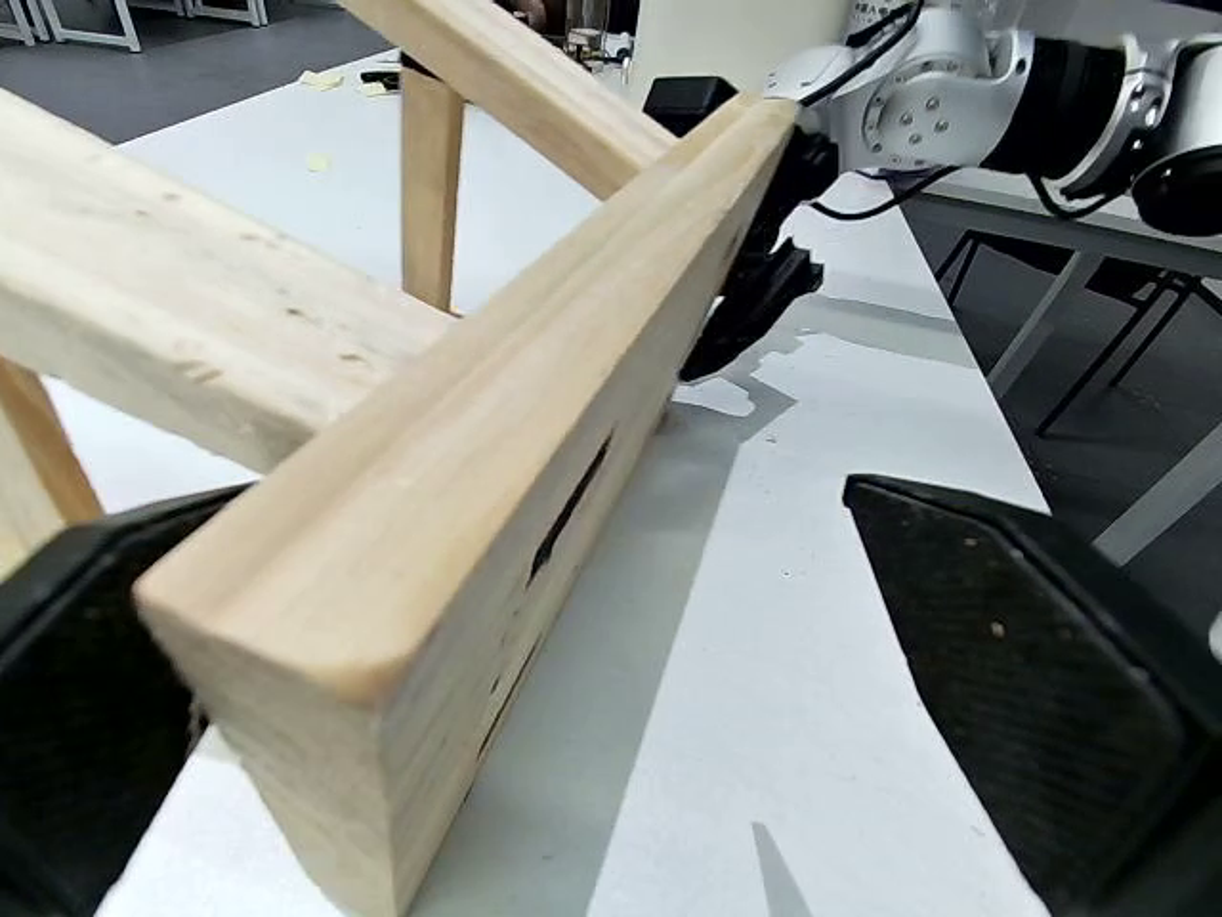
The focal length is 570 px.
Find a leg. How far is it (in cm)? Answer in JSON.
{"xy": [430, 104], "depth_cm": 22.1}
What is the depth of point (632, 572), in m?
0.229
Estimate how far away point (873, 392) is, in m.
0.345
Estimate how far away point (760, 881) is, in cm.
15.7
